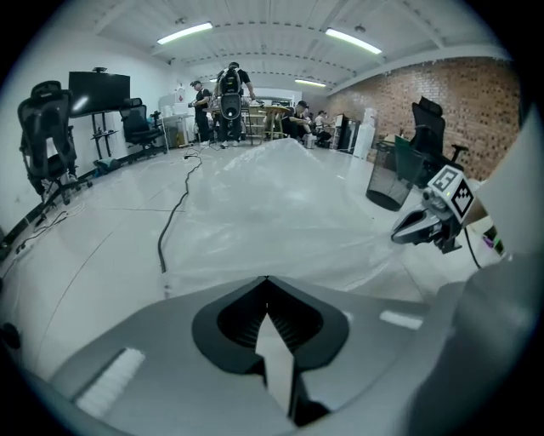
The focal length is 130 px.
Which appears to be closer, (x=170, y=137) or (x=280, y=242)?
(x=280, y=242)

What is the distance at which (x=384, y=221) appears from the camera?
368 millimetres

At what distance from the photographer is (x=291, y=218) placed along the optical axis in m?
0.354

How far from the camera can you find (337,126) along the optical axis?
133.46 inches

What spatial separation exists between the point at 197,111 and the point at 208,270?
3.775m

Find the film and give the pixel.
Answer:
(280, 212)

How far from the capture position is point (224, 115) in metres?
1.649

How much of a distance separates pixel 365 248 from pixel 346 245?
2.20 inches

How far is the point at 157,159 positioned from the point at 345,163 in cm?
246.5

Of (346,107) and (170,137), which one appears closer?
(170,137)

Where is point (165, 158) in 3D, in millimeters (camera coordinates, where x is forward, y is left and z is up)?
(1312, 1322, 745)

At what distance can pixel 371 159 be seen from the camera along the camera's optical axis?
2.262 m

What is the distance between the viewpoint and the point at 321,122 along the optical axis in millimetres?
3515

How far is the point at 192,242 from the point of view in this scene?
0.262 m

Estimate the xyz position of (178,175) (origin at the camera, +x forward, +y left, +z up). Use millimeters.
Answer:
(662, 534, 245)

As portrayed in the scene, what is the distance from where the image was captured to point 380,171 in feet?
1.409

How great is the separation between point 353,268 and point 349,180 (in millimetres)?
708

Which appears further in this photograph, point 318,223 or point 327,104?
point 327,104
